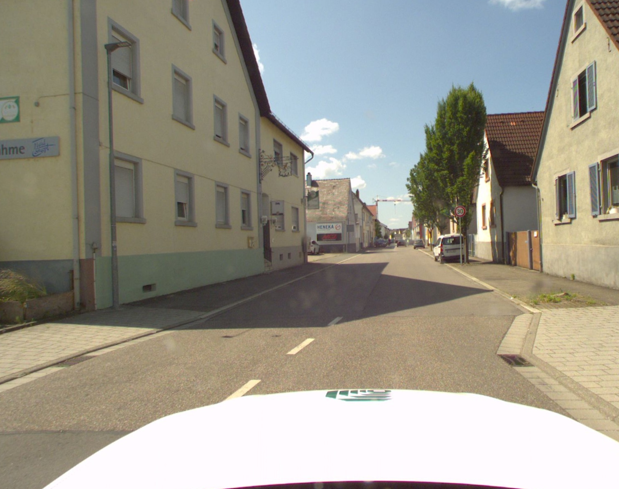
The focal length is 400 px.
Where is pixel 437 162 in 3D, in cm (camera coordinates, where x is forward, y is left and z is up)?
(2209, -738, 462)

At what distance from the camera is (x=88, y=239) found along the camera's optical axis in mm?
9957

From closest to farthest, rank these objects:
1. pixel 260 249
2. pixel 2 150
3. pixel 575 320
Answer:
pixel 575 320
pixel 2 150
pixel 260 249

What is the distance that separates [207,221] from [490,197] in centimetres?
1681

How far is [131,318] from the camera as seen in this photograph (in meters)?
9.24

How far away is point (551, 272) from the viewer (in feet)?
46.4

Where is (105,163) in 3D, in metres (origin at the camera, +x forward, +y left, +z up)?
(10.57, 4.98, 2.00)

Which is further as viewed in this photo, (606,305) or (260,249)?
(260,249)

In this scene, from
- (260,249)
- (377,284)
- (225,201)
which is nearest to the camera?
(377,284)

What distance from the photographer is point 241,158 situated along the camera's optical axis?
1832 centimetres

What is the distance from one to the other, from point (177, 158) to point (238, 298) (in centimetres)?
509

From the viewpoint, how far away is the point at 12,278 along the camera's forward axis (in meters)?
10.4

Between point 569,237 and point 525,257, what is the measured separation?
17.5 ft

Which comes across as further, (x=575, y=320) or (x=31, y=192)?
(x=31, y=192)

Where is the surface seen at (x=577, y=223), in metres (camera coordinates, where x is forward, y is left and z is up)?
(11.94, -8.58, 0.66)

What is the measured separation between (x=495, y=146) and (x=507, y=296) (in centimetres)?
1496

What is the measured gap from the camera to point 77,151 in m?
9.83

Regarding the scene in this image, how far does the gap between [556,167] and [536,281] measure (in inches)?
168

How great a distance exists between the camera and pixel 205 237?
594 inches

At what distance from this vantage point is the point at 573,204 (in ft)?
39.5

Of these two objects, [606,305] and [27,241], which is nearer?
[606,305]

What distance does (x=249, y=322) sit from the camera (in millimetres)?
8305

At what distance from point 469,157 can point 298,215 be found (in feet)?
38.9
